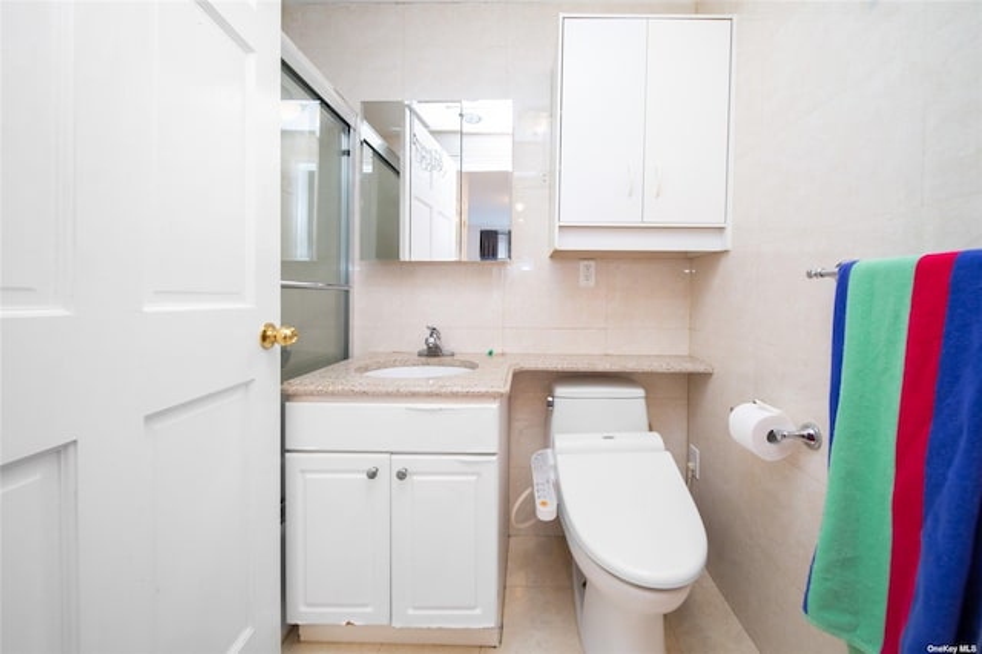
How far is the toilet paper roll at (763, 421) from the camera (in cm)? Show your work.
Endpoints: (727, 427), (796, 427)
Real size: about 18.0 cm
Apparent size = 796 - 727 = 69 px
Focal length: about 410 px
Depth = focal length * real size / apparent size = 410 * 18.0 / 69 = 107.0 cm
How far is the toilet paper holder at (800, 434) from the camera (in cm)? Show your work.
Endpoints: (768, 432), (822, 439)
Real size: about 13.8 cm
Apparent size = sqrt((822 - 768)^2 + (439 - 432)^2) = 54 px
Depth = focal length * real size / apparent size = 410 * 13.8 / 54 = 104.8 cm
